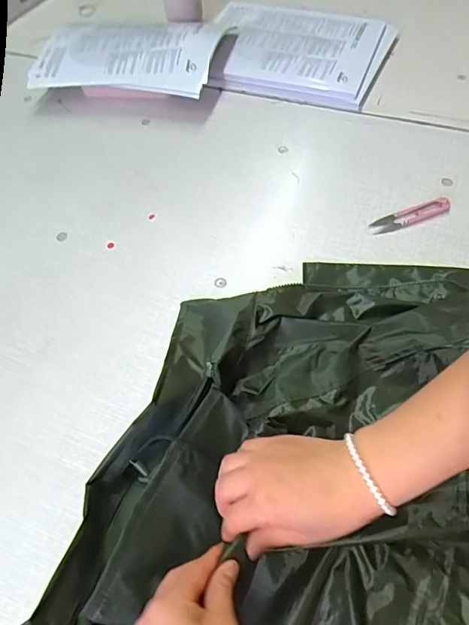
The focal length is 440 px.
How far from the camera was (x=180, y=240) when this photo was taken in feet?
1.841

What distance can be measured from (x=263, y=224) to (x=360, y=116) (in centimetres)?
24.6

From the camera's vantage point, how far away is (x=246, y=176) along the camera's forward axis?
1.993 ft

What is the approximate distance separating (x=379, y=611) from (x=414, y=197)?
0.454m

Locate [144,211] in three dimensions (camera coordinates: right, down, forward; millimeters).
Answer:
(-119, -134, 589)

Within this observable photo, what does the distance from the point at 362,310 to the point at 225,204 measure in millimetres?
232

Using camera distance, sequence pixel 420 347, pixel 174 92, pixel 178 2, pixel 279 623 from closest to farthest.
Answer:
pixel 279 623 → pixel 420 347 → pixel 174 92 → pixel 178 2

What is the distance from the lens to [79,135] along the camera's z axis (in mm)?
682

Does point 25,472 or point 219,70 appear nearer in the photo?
point 25,472

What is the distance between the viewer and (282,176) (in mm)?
601

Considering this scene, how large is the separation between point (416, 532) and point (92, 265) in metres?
0.441

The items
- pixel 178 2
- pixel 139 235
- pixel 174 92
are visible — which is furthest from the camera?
pixel 178 2

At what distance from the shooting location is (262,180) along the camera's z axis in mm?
599

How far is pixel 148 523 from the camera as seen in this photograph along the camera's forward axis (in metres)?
0.362

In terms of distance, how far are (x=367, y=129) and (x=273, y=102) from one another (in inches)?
5.97

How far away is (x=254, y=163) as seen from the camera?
2.012 ft

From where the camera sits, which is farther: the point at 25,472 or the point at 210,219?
the point at 210,219

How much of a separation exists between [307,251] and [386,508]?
0.315m

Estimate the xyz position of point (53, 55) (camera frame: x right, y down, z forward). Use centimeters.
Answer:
(-29.2, -41.5, 71.6)

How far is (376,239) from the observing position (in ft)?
1.756

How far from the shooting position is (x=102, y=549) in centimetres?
37.5

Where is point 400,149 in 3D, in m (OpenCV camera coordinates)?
(0.228, -0.224, 0.610)

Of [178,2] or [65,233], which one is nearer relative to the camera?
[65,233]
